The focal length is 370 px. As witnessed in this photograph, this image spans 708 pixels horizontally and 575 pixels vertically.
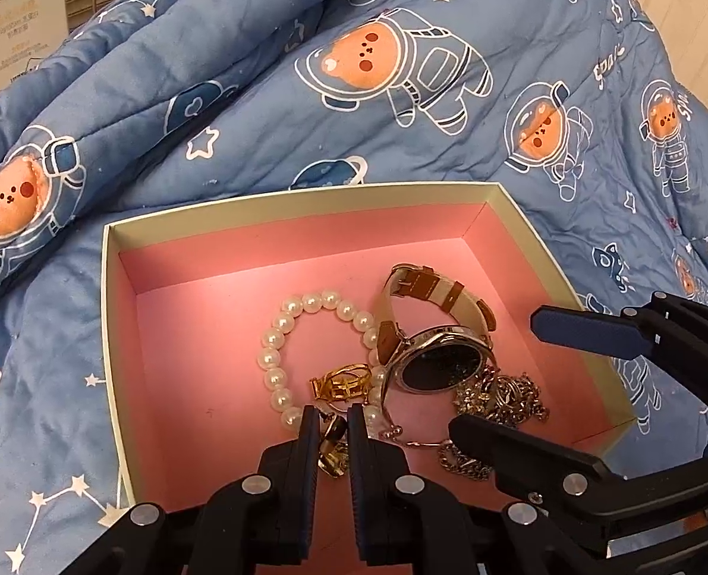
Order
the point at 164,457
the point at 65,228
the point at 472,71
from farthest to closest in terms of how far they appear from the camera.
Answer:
the point at 472,71 → the point at 65,228 → the point at 164,457

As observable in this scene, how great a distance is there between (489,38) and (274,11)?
0.411 feet

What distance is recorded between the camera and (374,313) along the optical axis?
0.561ft

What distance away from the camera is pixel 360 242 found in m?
0.19

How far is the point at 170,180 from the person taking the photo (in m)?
0.18

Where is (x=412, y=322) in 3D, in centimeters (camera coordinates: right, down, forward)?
(2.9, 1.7, 18.1)

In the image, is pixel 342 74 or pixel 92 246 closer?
pixel 92 246

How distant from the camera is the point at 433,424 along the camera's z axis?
0.504 ft

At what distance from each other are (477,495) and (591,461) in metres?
0.08

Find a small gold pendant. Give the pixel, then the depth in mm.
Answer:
[333, 454], 132 mm

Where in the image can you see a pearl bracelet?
(277,349)

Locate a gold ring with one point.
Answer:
[338,383]

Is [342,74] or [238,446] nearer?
[238,446]

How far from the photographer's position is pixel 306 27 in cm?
21.3

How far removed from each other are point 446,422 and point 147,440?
0.414 feet

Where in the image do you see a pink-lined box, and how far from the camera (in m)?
(194, 300), 0.157 m

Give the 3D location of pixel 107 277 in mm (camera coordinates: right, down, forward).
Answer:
(-82, -5, 103)

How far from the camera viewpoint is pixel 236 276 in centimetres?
17.0

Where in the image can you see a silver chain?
[504,398]

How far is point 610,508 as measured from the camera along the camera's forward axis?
6.1 centimetres

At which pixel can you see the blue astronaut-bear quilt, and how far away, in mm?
[394, 68], 174 mm

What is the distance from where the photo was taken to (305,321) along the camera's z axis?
166mm

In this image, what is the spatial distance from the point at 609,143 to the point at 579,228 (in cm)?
9.7
